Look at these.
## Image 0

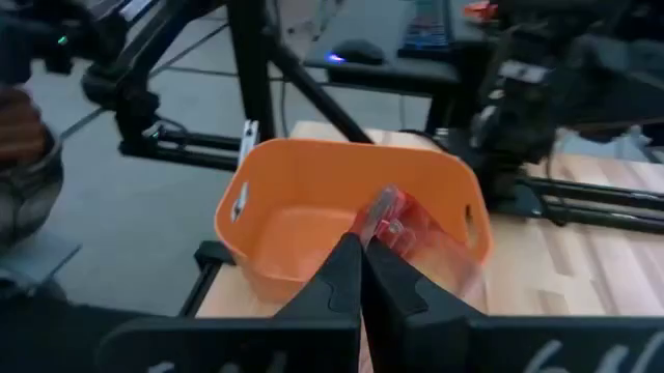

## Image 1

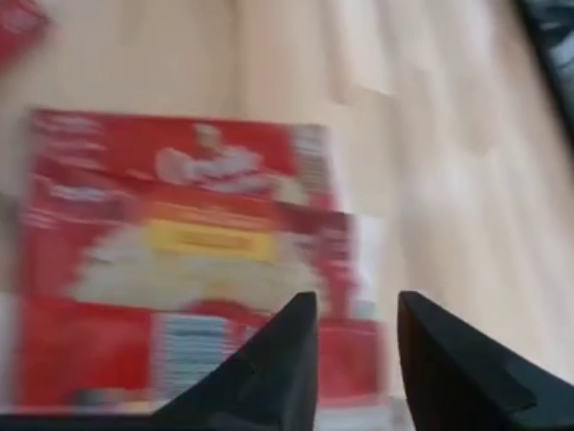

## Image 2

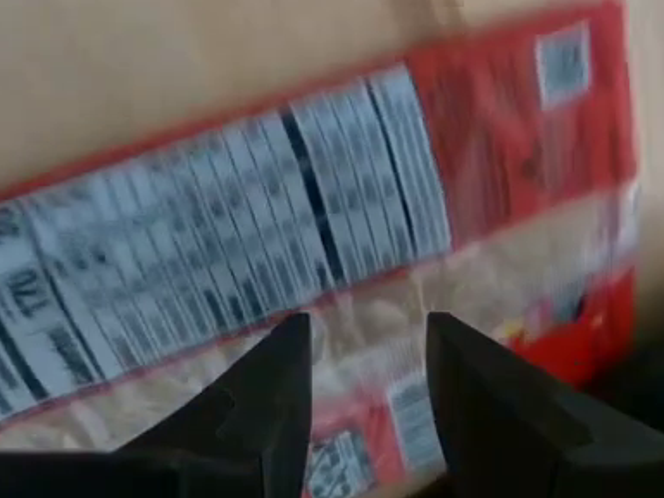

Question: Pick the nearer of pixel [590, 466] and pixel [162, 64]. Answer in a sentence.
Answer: Between pixel [590, 466] and pixel [162, 64], the one that comes first in depth is pixel [590, 466].

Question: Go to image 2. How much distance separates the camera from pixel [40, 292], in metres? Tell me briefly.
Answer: The depth of pixel [40, 292] is 0.108 meters.

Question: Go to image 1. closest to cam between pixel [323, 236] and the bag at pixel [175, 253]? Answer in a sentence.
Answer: Looking at pixel [323, 236] and the bag at pixel [175, 253], the camera sits closer to the bag at pixel [175, 253].

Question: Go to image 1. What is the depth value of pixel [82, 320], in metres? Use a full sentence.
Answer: The distance between the camera and pixel [82, 320] comes out to 0.187 meters.

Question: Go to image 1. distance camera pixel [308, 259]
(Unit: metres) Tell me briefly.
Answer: Pixel [308, 259] appears at a camera distance of 0.250 meters.

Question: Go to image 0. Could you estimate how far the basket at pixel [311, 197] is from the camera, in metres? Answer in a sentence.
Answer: From where the picture was taken, the basket at pixel [311, 197] is about 0.477 meters away.

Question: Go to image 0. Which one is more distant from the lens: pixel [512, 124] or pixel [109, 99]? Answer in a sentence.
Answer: Out of pixel [512, 124] and pixel [109, 99], the one further from the camera is pixel [109, 99].

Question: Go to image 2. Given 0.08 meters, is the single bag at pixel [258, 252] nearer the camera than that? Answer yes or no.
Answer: no

